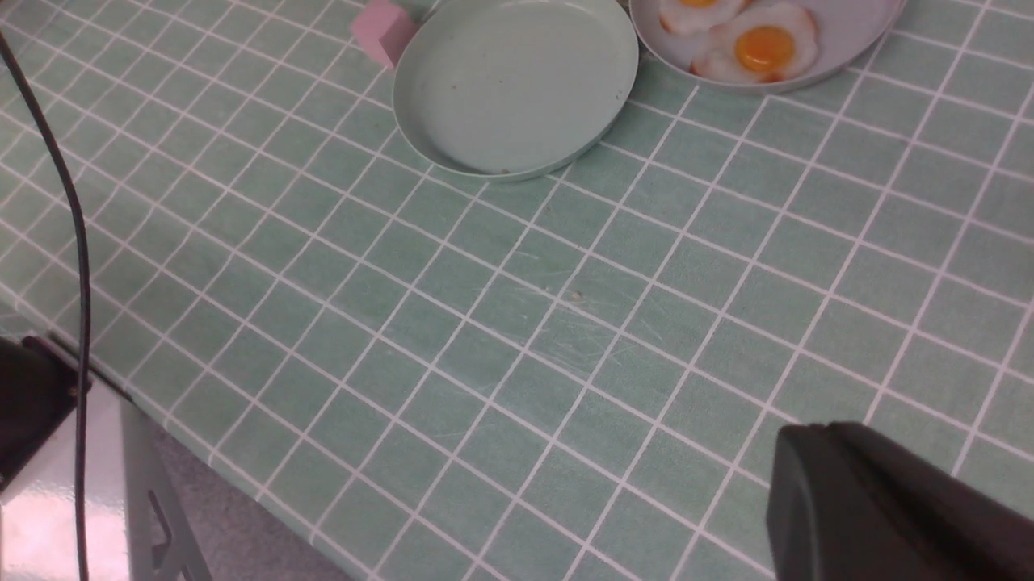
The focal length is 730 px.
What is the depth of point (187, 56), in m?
0.683
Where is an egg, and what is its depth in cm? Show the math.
Position in the image: (759, 49)
Opposite edges: (694, 57), (816, 35)
Size in the image = √((816 - 694)² + (57 - 35)²) = 124 px
Physical size ≈ 8.3 cm
Distance from the camera = focal length · physical size / size in the image = 730 · 8.3 / 124 = 48.9 cm
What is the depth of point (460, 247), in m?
0.518
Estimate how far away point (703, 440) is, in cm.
42.1
